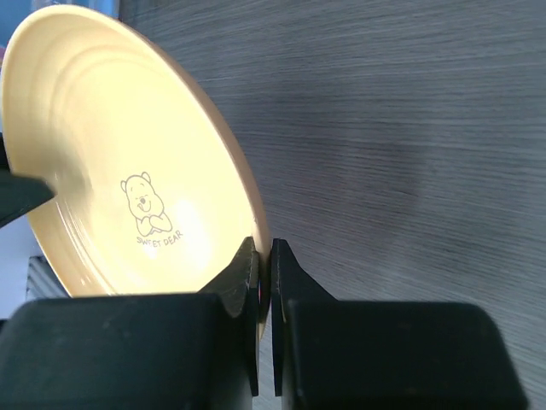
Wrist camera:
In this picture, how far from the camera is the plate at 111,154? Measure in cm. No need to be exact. 19cm
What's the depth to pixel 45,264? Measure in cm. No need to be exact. 68cm
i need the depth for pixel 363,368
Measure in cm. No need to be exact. 3cm
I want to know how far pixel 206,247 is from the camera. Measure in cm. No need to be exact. 17cm
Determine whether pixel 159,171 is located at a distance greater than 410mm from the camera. No
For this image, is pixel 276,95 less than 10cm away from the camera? No
